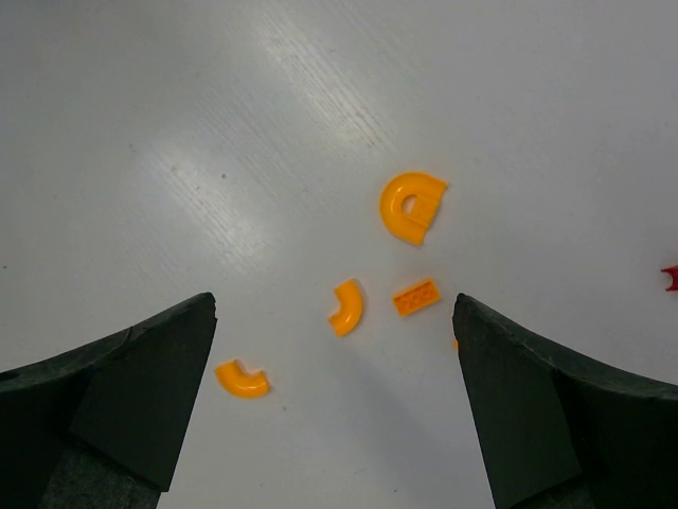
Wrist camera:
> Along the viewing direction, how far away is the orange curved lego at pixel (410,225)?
29.5 cm
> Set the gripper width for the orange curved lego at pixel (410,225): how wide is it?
3.9 cm
